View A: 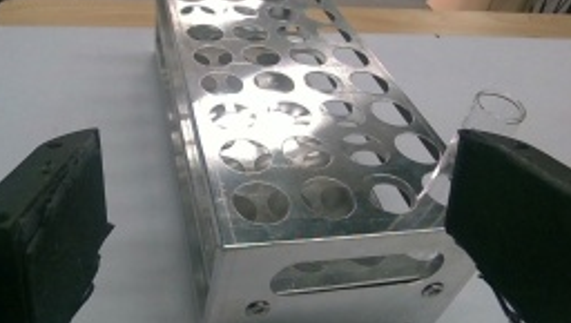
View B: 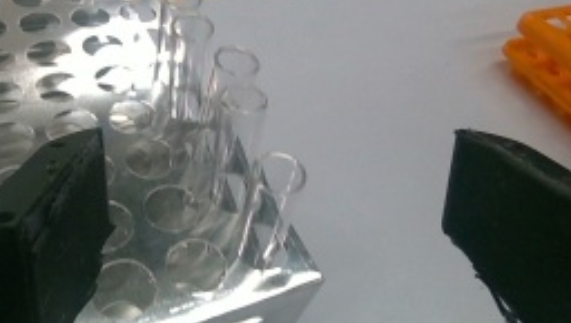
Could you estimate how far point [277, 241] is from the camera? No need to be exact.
roughly 165 mm
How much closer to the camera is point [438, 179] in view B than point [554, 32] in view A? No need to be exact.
262 mm
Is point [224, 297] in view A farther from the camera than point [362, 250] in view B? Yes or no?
no
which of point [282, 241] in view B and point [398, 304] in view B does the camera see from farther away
point [398, 304] in view B
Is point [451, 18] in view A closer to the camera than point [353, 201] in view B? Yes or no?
no
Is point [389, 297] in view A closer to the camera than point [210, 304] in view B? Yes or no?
no
